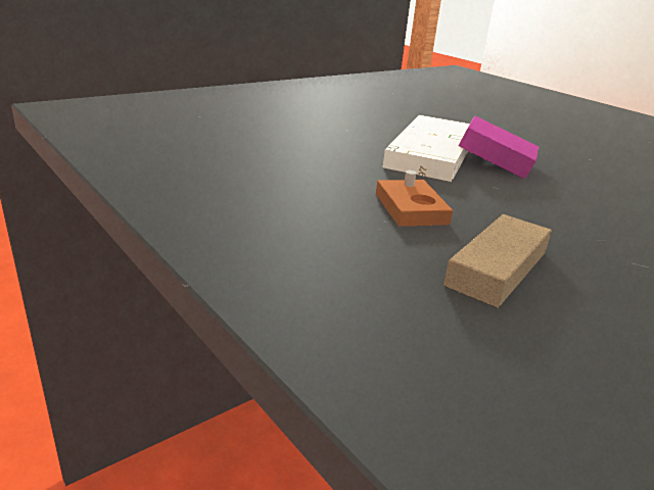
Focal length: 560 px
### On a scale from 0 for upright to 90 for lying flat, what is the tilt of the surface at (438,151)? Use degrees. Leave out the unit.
90

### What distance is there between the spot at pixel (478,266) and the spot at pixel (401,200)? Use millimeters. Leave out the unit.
112

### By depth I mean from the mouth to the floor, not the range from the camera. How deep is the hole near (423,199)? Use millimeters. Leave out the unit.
5

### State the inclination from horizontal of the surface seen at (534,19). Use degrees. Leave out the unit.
90

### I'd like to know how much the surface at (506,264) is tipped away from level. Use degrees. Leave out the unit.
0

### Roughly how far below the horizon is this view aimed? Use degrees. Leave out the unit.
28

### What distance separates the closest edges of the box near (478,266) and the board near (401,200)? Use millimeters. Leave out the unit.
35

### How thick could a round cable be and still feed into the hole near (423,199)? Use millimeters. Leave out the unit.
20

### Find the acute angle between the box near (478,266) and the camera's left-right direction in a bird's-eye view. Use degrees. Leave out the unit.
54

